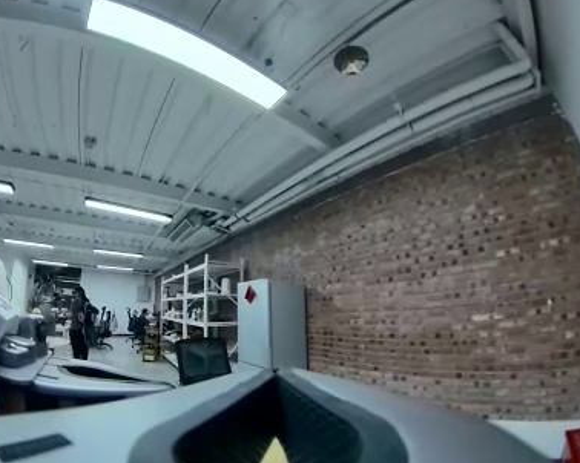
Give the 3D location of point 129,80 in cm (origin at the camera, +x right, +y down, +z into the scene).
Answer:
(-115.2, -113.6, 133.9)

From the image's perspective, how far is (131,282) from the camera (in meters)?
4.746

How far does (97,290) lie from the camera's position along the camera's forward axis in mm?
4254

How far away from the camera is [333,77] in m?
1.561

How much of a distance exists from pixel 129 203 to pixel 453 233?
3.980 meters

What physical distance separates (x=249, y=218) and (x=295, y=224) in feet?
2.149

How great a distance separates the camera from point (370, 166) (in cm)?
212.9

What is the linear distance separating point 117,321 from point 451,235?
623.6cm

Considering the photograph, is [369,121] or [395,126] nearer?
[395,126]

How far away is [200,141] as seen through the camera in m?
2.116

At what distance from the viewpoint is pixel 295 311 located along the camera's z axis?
2178 millimetres

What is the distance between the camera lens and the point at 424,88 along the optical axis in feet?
5.232

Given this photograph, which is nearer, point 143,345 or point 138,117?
point 138,117

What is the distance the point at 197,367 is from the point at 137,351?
4.305m

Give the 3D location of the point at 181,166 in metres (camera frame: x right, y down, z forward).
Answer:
(-1.213, -0.754, 2.438)

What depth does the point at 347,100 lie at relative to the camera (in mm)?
1777

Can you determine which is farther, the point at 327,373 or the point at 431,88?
the point at 327,373

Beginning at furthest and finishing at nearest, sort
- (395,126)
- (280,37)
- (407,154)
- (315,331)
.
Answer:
(315,331) → (407,154) → (395,126) → (280,37)

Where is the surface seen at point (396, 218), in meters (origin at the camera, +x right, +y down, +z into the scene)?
(0.888, -0.117, 1.850)

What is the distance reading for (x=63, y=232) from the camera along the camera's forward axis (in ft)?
11.753

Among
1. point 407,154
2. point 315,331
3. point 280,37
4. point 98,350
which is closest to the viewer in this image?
point 280,37

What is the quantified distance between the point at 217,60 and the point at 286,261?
2.117 meters

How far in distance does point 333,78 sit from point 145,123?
5.304 ft
